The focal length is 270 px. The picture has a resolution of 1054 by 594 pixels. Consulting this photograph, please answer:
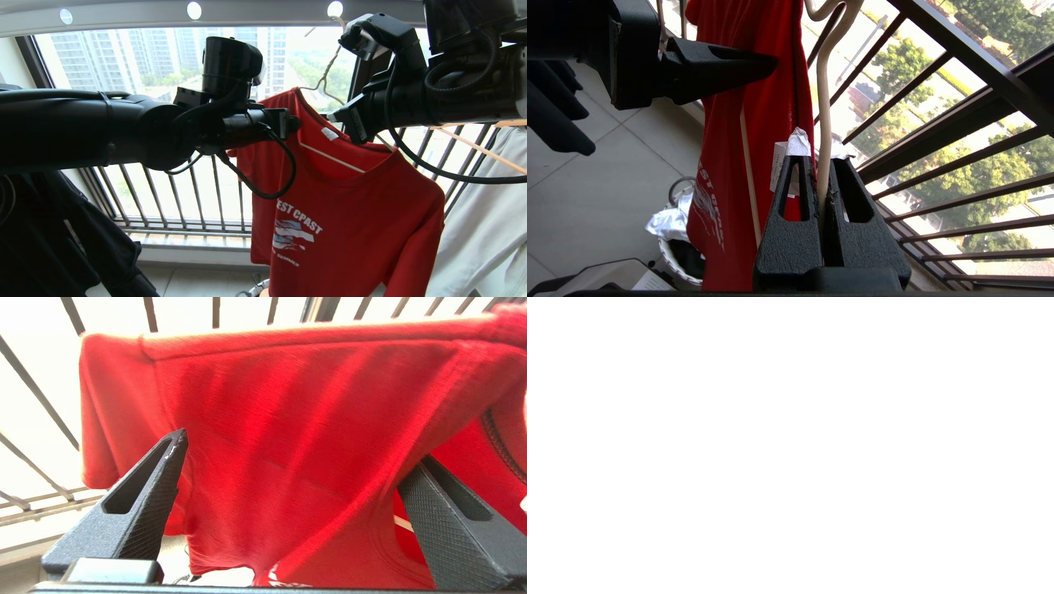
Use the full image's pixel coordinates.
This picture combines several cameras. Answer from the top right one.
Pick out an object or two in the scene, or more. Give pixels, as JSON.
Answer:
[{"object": "laundry basket", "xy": [671, 254]}]

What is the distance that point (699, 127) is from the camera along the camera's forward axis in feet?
4.695
